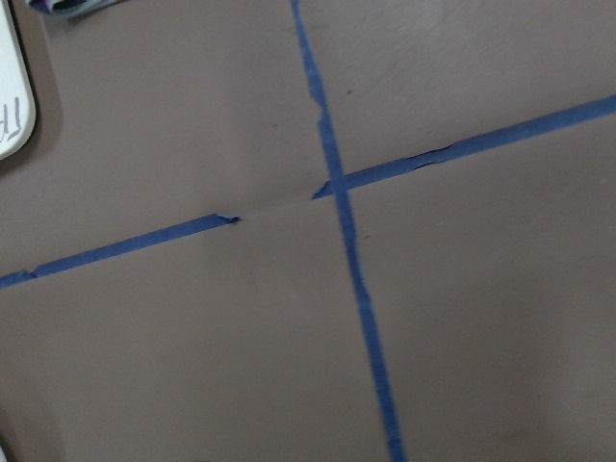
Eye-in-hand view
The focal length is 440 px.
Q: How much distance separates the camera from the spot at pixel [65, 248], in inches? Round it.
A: 14 in
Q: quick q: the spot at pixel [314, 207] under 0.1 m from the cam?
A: No
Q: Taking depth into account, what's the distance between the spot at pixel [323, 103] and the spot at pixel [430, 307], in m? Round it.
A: 0.15 m
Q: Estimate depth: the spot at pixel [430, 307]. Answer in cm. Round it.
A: 28 cm
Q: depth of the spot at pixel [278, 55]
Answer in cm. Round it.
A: 31 cm
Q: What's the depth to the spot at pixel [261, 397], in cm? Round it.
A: 31 cm
